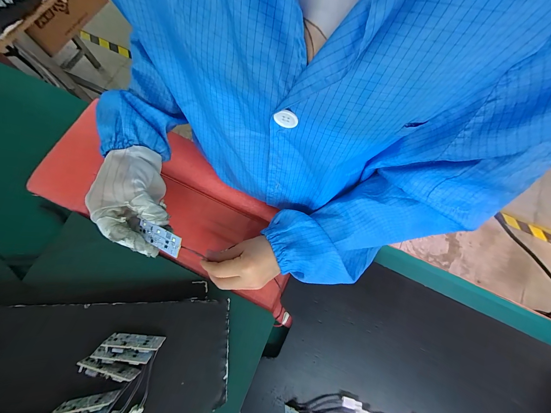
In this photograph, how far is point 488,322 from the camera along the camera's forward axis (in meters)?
0.346

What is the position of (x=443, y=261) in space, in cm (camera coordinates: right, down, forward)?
(80.0, 26.3, 113.3)

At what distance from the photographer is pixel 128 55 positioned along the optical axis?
4.641ft

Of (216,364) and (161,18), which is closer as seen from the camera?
(161,18)

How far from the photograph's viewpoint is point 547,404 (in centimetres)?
31.9

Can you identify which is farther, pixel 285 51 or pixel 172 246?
pixel 172 246

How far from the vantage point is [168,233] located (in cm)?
26.9

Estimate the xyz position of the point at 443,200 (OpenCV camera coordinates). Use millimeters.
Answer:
(173, -7, 246)

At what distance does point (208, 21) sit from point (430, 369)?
1.552 feet

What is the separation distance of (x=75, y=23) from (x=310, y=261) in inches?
39.61

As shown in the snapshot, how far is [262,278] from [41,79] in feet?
2.848

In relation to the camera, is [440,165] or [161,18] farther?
[440,165]

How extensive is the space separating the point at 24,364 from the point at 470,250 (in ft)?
5.005

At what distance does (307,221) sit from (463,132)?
0.172 meters

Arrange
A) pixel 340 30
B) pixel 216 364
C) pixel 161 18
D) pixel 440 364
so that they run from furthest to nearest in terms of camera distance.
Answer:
pixel 440 364 > pixel 216 364 > pixel 161 18 > pixel 340 30

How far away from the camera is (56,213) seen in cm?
40.4

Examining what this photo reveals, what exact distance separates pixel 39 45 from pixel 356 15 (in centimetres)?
91.9

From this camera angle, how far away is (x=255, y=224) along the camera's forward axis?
0.385 metres

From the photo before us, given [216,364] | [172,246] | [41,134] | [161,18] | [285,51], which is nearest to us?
[285,51]

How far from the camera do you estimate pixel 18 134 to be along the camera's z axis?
2.044ft

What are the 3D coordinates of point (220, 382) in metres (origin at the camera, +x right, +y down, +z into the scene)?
(-0.068, 0.217, 0.294)

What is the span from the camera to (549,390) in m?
0.325

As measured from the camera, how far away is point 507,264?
3.737ft
